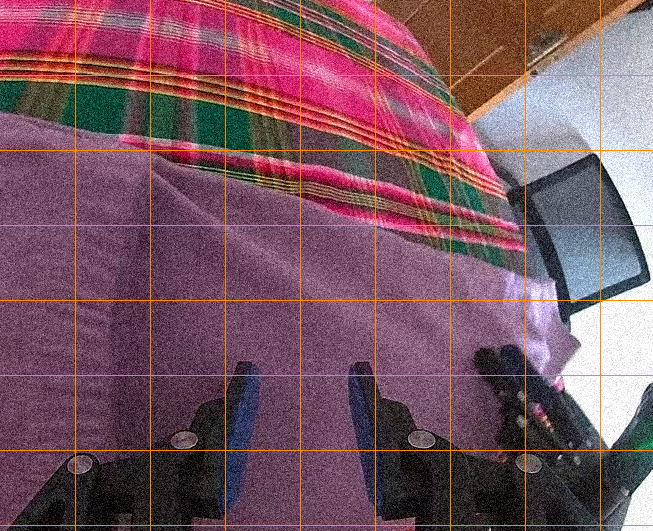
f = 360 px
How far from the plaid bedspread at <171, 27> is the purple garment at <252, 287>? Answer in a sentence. I get 20.8 cm.
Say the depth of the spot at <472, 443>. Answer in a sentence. It's about 19.9 cm away.
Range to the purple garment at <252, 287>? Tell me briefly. About 14.0 cm.
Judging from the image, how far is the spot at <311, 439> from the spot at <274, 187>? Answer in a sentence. The distance is about 13.1 cm.
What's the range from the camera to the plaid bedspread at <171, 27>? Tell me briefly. Depth: 19.8 cm.
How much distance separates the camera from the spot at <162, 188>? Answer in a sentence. Its depth is about 12.4 cm.
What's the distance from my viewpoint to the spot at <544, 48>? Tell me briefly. Somewhere near 73.6 cm.
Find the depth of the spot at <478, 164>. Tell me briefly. 41.4 cm.
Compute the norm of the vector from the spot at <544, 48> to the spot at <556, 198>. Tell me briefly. Best guess: 46.2 cm.
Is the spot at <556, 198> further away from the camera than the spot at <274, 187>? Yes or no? Yes
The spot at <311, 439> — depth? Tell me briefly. 13.4 cm from the camera.
